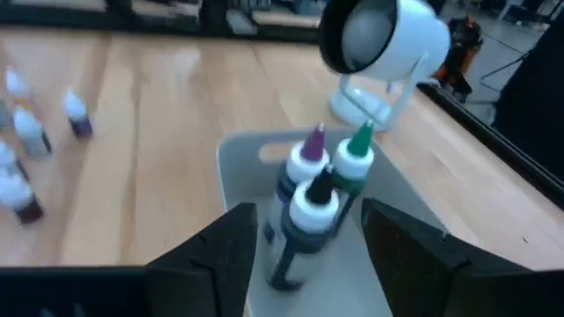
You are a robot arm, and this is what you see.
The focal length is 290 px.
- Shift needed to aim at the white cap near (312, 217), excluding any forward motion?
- Along its own axes, the gripper should go toward the white cap near (312, 217) by 0.5cm right and 3.1cm down.
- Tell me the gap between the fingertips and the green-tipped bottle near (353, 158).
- The gap between the jaw tips and the green-tipped bottle near (353, 158) is about 10.0cm.
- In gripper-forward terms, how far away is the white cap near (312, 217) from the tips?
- The gripper's remaining advance to be level with the white cap near (312, 217) is 4.4cm.
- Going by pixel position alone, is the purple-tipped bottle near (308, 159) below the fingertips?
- No.
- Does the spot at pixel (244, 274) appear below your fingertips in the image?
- Yes.
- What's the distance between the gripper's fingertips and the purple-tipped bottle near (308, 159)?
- The distance separating the purple-tipped bottle near (308, 159) from the fingertips is 7.8cm.
